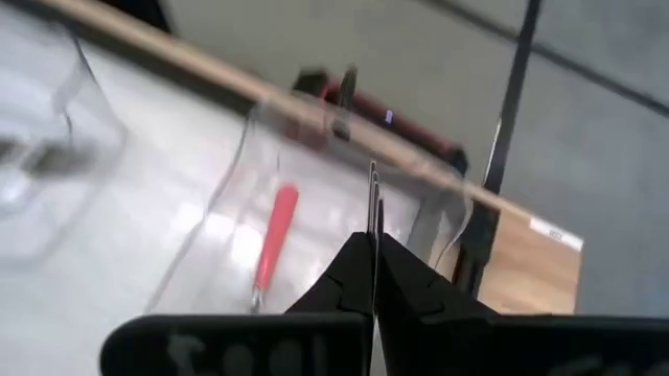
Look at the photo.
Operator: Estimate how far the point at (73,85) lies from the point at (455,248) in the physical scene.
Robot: 15.4 in
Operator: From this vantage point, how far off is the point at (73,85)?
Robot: 12.4 in
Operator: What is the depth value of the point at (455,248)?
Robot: 12.8 in
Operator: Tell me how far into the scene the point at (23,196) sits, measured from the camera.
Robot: 11.2 in
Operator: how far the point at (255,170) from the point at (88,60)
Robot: 7.6 in
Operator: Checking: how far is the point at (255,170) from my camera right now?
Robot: 12.7 in
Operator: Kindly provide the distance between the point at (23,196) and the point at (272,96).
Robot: 9.0 in
